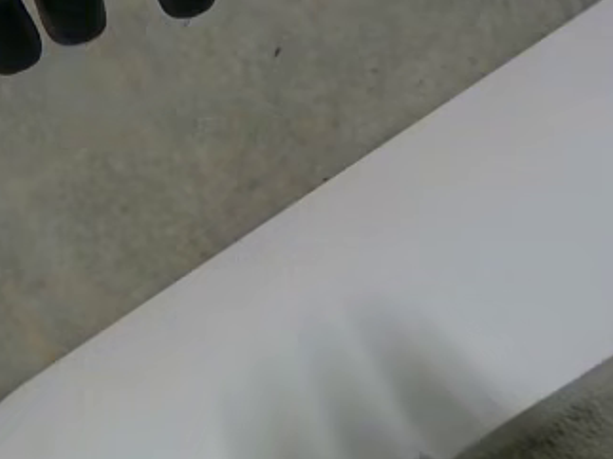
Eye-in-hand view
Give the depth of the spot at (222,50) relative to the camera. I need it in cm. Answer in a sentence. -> Its depth is about 52.4 centimeters.
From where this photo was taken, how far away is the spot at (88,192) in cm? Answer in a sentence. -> I'd estimate 53.4 centimeters.
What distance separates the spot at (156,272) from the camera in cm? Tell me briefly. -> Approximately 56.0 centimeters.
